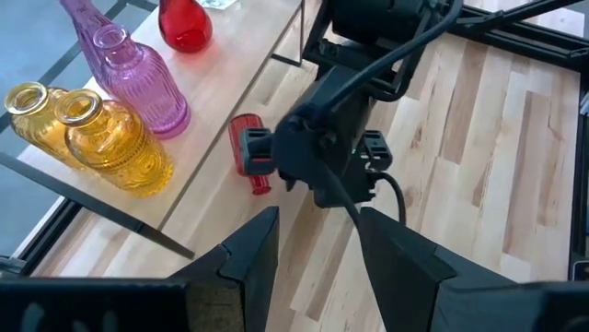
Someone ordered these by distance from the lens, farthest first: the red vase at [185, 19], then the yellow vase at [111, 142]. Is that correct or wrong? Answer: correct
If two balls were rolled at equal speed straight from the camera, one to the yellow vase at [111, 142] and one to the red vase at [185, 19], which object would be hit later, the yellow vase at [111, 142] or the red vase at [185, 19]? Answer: the red vase
